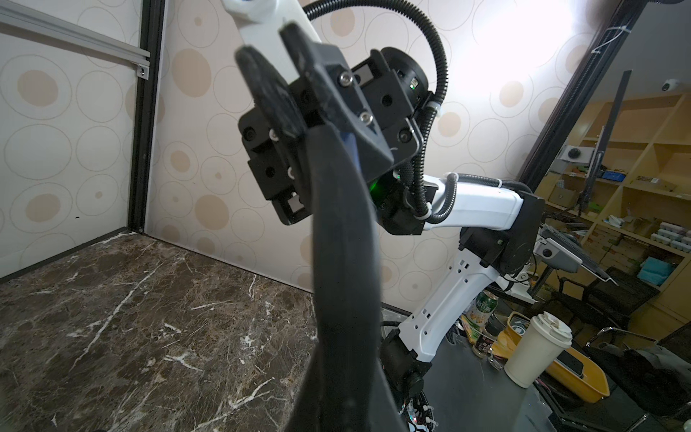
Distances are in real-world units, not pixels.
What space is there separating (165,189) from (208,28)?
16.63 inches

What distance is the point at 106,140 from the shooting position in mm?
582

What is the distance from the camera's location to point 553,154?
0.610 meters

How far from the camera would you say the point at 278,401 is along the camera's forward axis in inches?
16.85

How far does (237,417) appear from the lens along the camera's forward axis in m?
0.385

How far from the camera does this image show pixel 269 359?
0.490 metres

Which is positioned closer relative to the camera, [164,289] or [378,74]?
[378,74]

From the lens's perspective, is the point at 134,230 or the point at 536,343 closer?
the point at 536,343

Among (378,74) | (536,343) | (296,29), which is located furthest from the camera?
(536,343)

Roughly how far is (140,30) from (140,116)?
0.185 m

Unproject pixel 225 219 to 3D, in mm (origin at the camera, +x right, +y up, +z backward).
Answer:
(-354, -9, -737)

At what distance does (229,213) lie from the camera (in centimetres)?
73.1

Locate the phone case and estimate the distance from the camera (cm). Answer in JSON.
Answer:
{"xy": [570, 362], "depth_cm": 98.0}

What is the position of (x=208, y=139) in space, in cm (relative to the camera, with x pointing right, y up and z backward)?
(-36.9, 19.9, -66.9)

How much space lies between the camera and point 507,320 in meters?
1.051

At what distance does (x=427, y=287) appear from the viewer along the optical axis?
2.577ft

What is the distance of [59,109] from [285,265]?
0.590 metres

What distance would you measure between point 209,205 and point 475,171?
2.526ft
